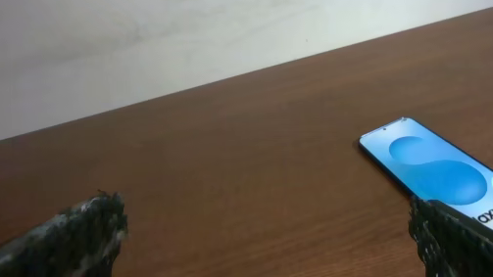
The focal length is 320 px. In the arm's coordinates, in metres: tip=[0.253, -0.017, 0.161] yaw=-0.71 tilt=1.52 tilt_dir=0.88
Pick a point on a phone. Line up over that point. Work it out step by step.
Phone: at (440, 173)
Spot straight below the gripper: below the image
Offset right in the image ≈ 0.123 m
Offset up in the image ≈ 0.164 m
Image right, in the arm's axes = (cos(yaw), sin(yaw)) = (cos(-0.71), sin(-0.71)) = (0.758, -0.652)
Image up, in the arm's axes = (-sin(yaw), cos(yaw)) = (0.652, 0.758)
Move = offset right × image right + offset up × image up = 0.123 × (0.758, -0.652) + 0.164 × (0.652, 0.758) = (0.200, 0.044) m
Goal = tip + move = (0.253, -0.017) + (0.200, 0.044) = (0.453, 0.027) m
Length of the move = √(0.200² + 0.044²) = 0.205 m
Lined up before the move (within 0.02 m)? 0.205 ≥ 0.02, so no
